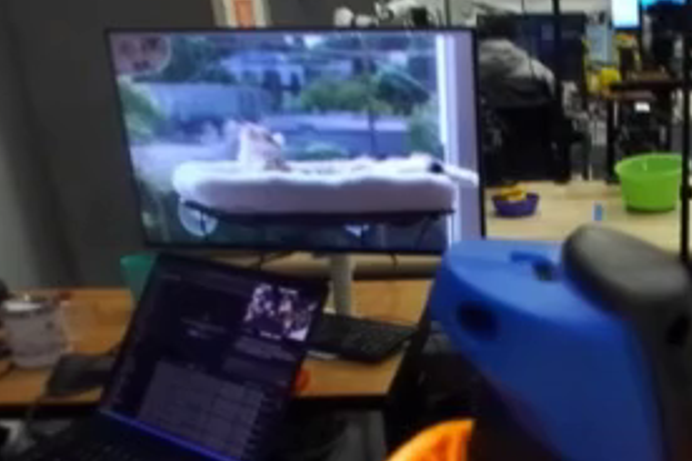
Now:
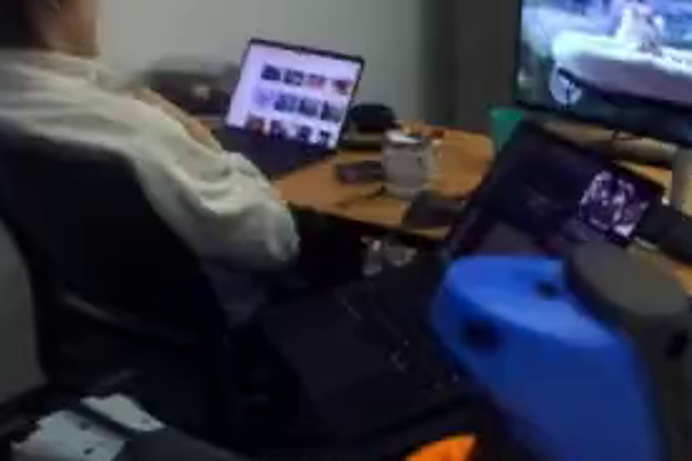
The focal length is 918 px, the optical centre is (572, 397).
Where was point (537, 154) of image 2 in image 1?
[187, 282]
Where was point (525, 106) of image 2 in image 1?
[158, 246]
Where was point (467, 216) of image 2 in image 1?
[121, 368]
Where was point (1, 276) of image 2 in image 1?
out of view
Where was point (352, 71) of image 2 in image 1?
out of view
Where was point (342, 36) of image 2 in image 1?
out of view
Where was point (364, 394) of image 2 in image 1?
out of view
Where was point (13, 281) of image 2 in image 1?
out of view
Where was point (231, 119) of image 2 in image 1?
out of view
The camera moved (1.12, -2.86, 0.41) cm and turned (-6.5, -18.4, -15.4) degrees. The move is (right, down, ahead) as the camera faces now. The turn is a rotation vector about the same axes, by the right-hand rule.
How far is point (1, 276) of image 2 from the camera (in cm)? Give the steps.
Same point in image 1: out of view, so can't triangulate
Depth ≈ 213.0 cm
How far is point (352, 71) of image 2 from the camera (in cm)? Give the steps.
Same point in image 1: out of view, so can't triangulate
Depth ≈ 185.4 cm
